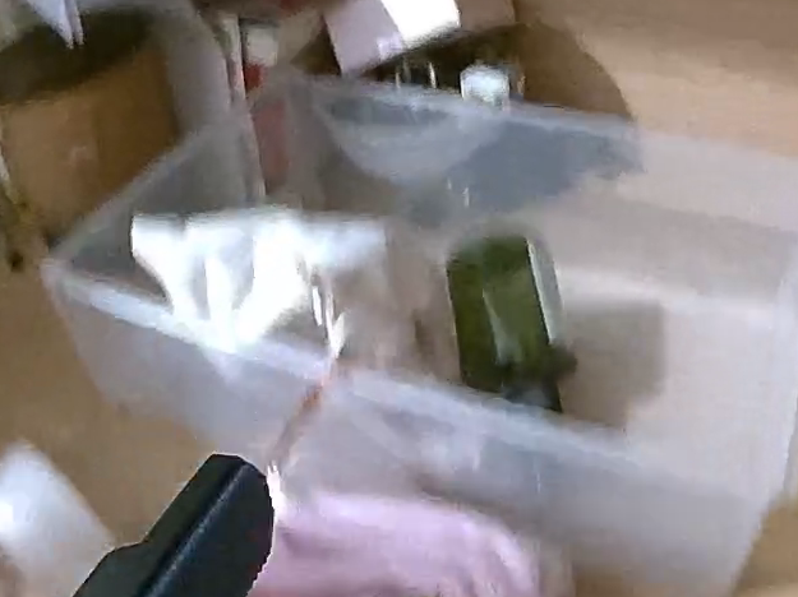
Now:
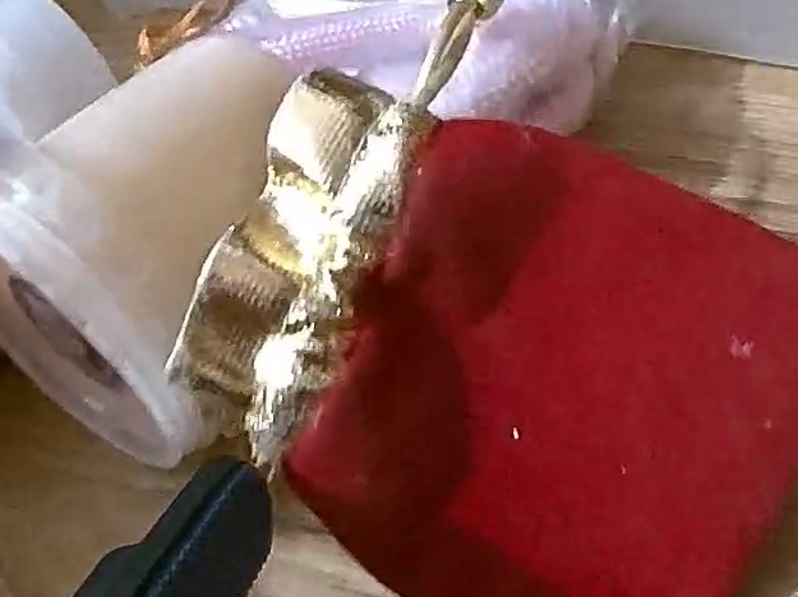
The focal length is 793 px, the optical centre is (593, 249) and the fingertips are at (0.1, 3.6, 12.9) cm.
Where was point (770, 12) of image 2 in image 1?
[689, 541]
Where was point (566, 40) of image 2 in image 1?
out of view
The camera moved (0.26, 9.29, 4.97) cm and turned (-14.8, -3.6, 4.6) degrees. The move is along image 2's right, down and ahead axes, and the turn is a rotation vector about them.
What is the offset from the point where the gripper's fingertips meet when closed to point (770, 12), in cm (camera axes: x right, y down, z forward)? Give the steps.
Match in image 1: (689, 541)
Lens distortion: too large to triangulate
Depth by eye ≈ 18.9 cm
Right of the camera ≈ 4.5 cm
Down from the camera ≈ -6.0 cm
Offset = (right, down, depth) − fingertips = (4.5, -6.0, 18.9) − (0.1, 3.6, 12.9) = (4.4, -9.6, 6.0) cm
Between the fingers? no
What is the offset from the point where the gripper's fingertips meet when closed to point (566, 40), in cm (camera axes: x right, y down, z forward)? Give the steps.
Match in image 1: out of view, so can't triangulate
Depth by eye ≈ 16.0 cm
Right of the camera = (x − centre x) × depth ÷ focal length = (566 − 593) × 16.0 ÷ 793 = -0.5 cm
Down from the camera = (y − centre y) × depth ÷ focal length = (40 − 249) × 16.0 ÷ 793 = -4.2 cm
Offset = (right, down, depth) − fingertips = (-0.5, -4.2, 16.0) − (0.1, 3.6, 12.9) = (-0.6, -7.8, 3.1) cm
Between the fingers? no
